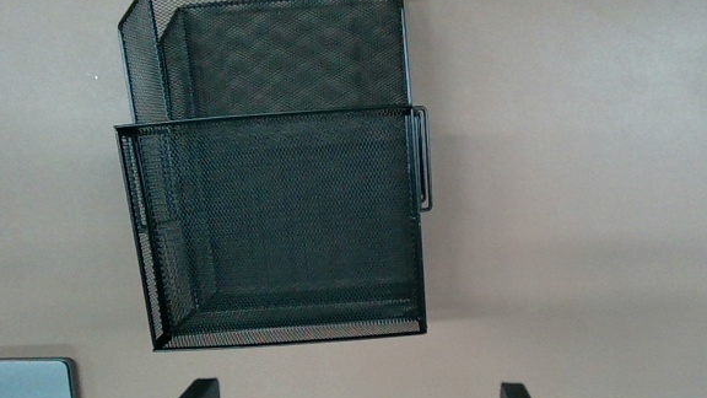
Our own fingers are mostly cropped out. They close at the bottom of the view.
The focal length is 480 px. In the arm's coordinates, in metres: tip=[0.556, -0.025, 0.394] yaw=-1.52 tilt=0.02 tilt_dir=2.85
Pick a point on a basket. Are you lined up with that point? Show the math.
Basket: pixel (274, 148)
Spot straight below the gripper: (385, 227)
Gap right in the image ≈ -0.122 m
Gap up in the image ≈ 0.093 m
Image right, in the arm's axes = (cos(yaw), sin(yaw)) = (cos(-1.52), sin(-1.52)) = (0.051, -0.999)
Image up, in the arm's axes = (-sin(yaw), cos(yaw)) = (0.999, 0.051)
Move = gap right * image right + gap up * image up = -0.122 * (0.051, -0.999) + 0.093 * (0.999, 0.051) = (0.087, 0.127) m
Goal = tip + move = (0.556, -0.025) + (0.087, 0.127) = (0.643, 0.102) m
Length of the move = sqrt(0.087^2 + 0.127^2) = 0.154 m
Lined up (within 0.02 m)? 0.154 >= 0.02, so no
